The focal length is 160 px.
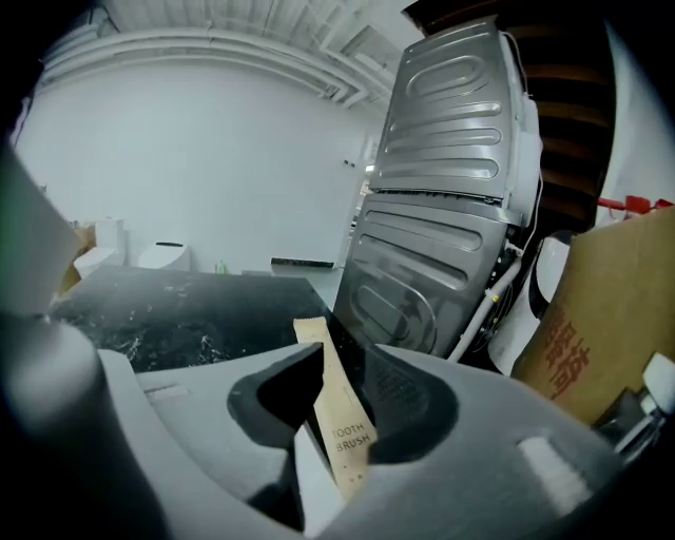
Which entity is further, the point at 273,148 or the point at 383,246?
the point at 273,148

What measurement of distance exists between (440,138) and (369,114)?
2404 mm

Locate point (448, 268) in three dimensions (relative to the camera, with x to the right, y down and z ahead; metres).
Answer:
(0.263, 0.016, 0.349)

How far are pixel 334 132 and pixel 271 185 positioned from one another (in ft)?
3.647

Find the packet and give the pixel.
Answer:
(335, 406)

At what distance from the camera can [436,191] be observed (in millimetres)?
379

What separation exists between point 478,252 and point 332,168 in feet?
7.009

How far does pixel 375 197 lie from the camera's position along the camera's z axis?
1.893 ft

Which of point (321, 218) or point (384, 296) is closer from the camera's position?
point (384, 296)

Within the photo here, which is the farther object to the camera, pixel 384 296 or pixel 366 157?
pixel 366 157

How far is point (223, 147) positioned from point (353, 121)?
5.673 feet

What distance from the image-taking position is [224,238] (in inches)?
62.51

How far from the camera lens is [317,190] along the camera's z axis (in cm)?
199.2

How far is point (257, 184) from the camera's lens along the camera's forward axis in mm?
1591

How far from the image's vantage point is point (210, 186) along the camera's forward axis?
52.13 inches

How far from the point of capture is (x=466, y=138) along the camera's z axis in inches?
11.37

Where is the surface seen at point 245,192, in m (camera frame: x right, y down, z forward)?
(-1.082, -0.780, 1.549)

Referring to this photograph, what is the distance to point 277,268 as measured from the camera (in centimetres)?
196.5
